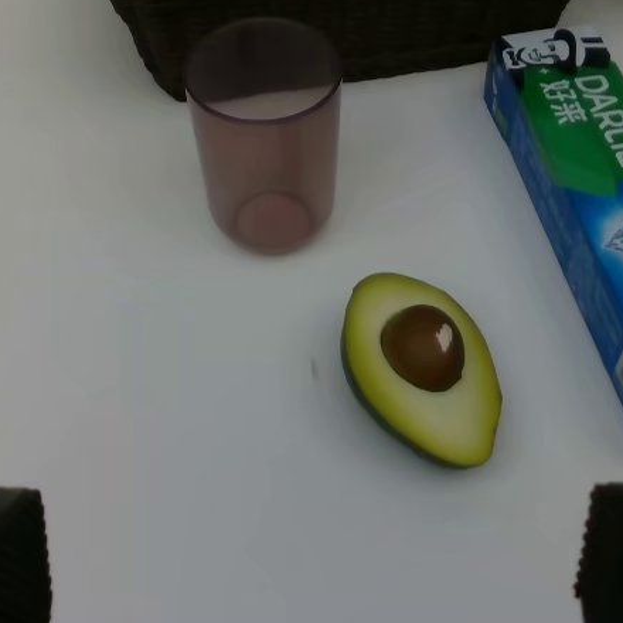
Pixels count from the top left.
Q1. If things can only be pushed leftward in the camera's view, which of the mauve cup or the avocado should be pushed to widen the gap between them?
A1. the mauve cup

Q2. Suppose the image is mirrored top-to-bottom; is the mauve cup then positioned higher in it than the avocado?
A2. no

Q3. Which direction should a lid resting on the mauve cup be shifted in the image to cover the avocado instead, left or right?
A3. right

